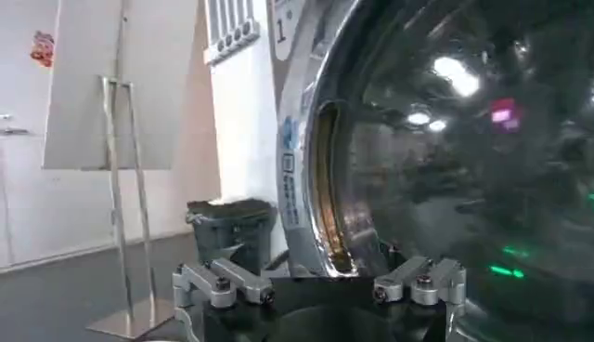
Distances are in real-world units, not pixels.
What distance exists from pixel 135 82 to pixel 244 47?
28.58 inches

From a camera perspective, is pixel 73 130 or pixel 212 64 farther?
pixel 212 64

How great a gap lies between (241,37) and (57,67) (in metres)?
0.936

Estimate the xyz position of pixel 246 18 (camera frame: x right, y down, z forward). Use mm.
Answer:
(-305, -890, 1718)

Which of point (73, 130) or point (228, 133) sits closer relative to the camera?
point (73, 130)

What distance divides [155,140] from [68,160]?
0.360m

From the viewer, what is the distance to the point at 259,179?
1.797 metres

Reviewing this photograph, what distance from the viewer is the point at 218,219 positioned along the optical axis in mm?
1474

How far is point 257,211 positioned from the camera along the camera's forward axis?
5.207 feet

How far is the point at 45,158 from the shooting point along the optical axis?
1.103 m

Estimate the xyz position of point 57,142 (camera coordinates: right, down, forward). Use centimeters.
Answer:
(-89.6, -12.6, 111.8)

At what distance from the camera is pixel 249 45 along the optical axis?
1.781 metres

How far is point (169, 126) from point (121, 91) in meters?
0.265

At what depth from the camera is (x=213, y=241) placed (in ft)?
4.956

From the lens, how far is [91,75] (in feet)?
3.801

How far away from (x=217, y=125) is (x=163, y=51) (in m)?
0.725

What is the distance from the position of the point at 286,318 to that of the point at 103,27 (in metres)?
1.414

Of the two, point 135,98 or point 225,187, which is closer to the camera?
point 135,98

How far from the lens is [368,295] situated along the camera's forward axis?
0.137 m

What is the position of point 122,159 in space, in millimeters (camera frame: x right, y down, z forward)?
(-761, -75, 1308)

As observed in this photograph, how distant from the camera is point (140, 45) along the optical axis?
1.277 meters
